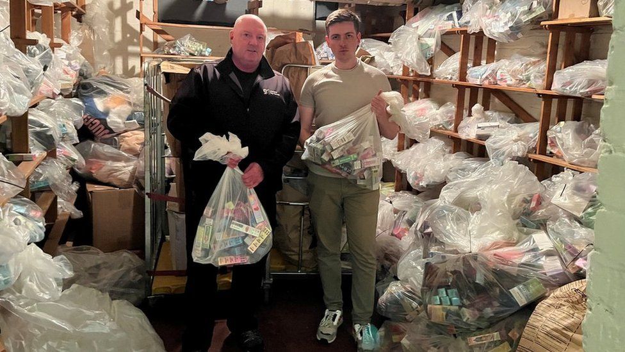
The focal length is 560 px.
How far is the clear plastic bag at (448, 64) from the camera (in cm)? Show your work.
Opposite edges: (455, 53), (455, 80)
Actual span ≈ 17.4 cm
Span in the image = 80 - 53 = 27 px
Depth = focal length · actual span / span in the image = 560 · 17.4 / 27 = 360.9 cm
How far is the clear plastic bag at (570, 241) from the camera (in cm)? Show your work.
Opposite edges: (554, 219), (584, 275)
Actual span ≈ 23.9 cm
Span in the image = √((584 - 554)² + (275 - 219)²) = 64 px
Depth = focal length · actual span / span in the image = 560 · 23.9 / 64 = 209.1 cm
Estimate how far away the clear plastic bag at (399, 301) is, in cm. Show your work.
Opposite edges: (377, 303), (422, 303)
Actual span ≈ 20.7 cm
Span in the image = 422 - 377 = 45 px
Depth = focal length · actual span / span in the image = 560 · 20.7 / 45 = 257.6 cm
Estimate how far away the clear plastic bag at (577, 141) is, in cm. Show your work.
Opposite edges: (547, 142), (600, 142)
Actual span ≈ 24.1 cm
Span in the image = 600 - 547 = 53 px
Depth = focal length · actual span / span in the image = 560 · 24.1 / 53 = 254.6 cm
